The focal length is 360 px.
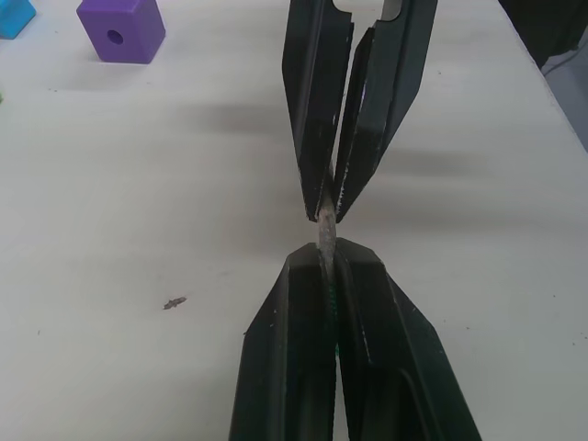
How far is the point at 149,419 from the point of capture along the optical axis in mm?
96

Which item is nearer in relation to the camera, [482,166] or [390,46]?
[390,46]

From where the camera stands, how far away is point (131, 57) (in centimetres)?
18.9

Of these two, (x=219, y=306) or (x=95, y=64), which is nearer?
(x=219, y=306)

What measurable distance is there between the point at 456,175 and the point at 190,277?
0.107 meters

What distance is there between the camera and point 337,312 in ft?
0.236

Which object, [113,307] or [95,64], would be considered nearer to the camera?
[113,307]

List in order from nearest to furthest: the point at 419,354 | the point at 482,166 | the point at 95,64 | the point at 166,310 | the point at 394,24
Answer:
the point at 419,354, the point at 394,24, the point at 166,310, the point at 482,166, the point at 95,64

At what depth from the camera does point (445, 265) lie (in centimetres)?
12.0

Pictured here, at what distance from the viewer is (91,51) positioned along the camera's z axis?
201 millimetres

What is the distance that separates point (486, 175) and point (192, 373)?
12.9 centimetres

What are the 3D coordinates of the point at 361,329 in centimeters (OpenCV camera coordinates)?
(1.2, 1.9, 6.2)

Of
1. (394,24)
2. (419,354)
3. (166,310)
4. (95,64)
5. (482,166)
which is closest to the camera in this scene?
(419,354)

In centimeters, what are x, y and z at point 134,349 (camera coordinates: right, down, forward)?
(-4.7, 3.9, 10.7)

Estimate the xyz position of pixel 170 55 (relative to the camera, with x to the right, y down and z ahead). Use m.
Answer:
(-0.067, -0.089, 0.197)

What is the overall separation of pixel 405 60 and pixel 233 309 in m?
0.085

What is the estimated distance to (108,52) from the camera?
188 mm

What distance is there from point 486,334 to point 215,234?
0.093 metres

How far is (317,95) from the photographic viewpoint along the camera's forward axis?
8.7 cm

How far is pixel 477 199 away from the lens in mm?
136

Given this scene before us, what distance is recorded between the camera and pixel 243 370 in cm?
6.2

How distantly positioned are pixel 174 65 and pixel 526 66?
0.185 metres
